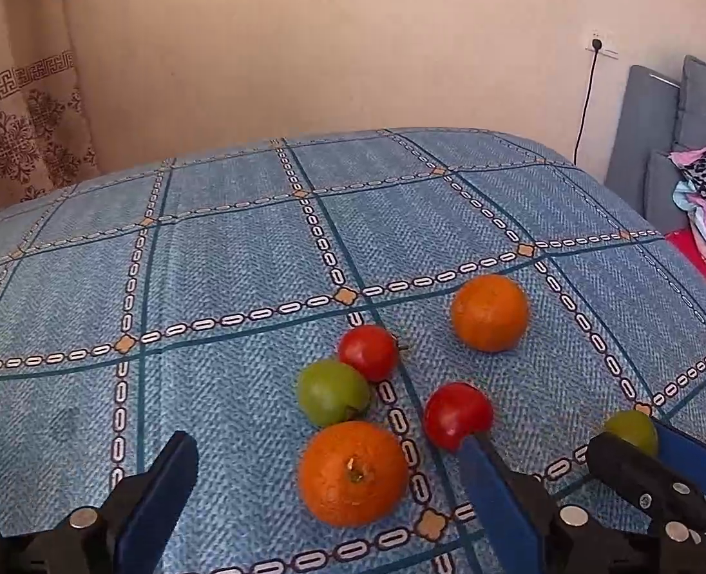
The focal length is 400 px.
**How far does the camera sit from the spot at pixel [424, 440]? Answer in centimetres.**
roughly 15.5 cm

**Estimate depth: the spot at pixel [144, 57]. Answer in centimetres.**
roughly 75.9 cm

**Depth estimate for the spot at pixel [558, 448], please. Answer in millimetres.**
roughly 148 mm

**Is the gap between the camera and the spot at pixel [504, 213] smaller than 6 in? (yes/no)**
no

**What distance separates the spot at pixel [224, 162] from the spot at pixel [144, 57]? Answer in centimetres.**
roughly 69.6 cm

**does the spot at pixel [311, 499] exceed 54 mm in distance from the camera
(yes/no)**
yes

